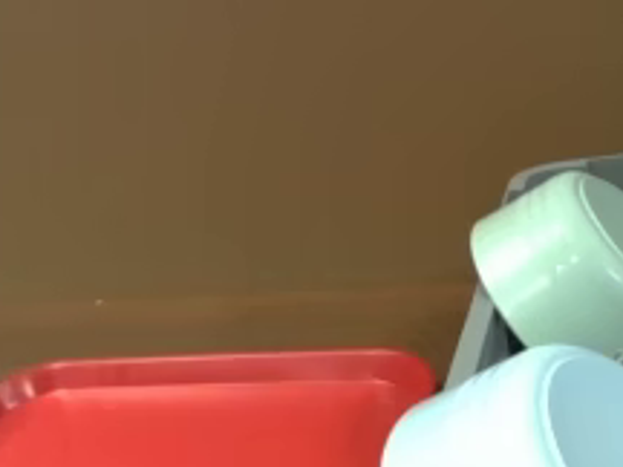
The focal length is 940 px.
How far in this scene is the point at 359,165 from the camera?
646 millimetres

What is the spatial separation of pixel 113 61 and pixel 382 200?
21.4 cm

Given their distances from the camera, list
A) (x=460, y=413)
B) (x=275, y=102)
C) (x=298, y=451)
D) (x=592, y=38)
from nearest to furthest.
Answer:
(x=460, y=413) → (x=298, y=451) → (x=592, y=38) → (x=275, y=102)

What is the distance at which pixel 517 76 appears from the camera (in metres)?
0.587

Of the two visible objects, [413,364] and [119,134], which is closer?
[413,364]

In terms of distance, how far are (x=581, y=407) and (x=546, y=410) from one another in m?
0.016

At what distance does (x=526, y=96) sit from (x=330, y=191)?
15.1 cm

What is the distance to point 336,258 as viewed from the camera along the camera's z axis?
677 mm

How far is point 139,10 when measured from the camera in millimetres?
662

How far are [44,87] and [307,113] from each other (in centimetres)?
20.5

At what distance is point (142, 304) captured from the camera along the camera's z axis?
2.394 feet

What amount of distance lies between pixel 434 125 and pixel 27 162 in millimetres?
323

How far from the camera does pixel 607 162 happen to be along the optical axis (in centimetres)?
51.5

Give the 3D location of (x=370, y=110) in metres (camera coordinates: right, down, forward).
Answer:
(0.040, -0.080, 0.629)

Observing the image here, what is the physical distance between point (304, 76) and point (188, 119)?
95mm

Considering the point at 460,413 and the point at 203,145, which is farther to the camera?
the point at 203,145

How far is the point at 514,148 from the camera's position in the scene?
60.3cm

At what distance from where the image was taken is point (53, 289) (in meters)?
0.778

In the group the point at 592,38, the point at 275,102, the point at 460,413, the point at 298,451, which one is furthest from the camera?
the point at 275,102

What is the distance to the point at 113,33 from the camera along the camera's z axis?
2.217ft

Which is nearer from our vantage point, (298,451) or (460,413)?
(460,413)

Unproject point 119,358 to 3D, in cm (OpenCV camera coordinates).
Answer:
(-13.0, 8.6, 64.3)

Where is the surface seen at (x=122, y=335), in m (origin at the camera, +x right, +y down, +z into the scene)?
(-0.135, 0.075, 0.681)
